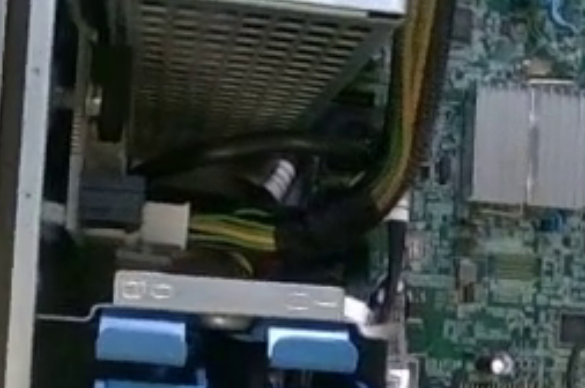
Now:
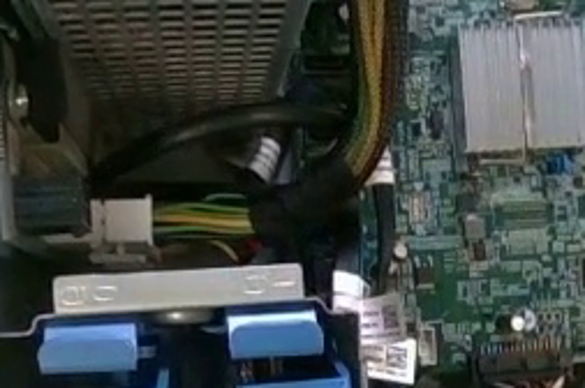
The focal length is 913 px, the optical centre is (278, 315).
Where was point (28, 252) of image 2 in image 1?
[73, 241]
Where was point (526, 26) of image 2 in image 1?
[538, 90]
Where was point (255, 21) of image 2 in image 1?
[321, 58]
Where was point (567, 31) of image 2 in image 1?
[576, 100]
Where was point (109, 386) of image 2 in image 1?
[152, 378]
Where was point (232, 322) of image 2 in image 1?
[274, 333]
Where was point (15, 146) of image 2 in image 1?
[83, 142]
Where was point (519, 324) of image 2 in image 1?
[497, 367]
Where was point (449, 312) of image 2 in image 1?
[434, 348]
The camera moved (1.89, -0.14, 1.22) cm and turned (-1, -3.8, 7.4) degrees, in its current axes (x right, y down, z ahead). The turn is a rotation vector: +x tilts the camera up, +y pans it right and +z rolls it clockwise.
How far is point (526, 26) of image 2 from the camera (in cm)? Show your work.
In image 1: (538, 90)
Lens distortion: small
Without the rotation = (538, 90) rotated by (1, 3.8, -7.4) degrees = (573, 32)
Disparity in x = 573 - 526 = 47 px
Pixels from centre = 573 - 278 = 295 px
Depth = (focal length * move right - pixels from centre * move ahead) / disparity = (913 * 1.89 - 295 * 1.22) / 47 = (1725.57 - 359.9) / 47 = 1365.67 / 47 = 29.1 cm
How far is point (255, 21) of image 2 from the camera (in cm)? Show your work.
In image 1: (321, 58)
Lens distortion: small
Without the rotation = (321, 58) rotated by (1, 3.8, -7.4) degrees = (347, 32)
Disparity in x = 347 - 255 = 92 px
Pixels from centre = 347 - 278 = 69 px
Depth = (focal length * move right - pixels from centre * move ahead) / disparity = (913 * 1.89 - 69 * 1.22) / 92 = (1725.57 - 84.18) / 92 = 1641.39 / 92 = 17.8 cm
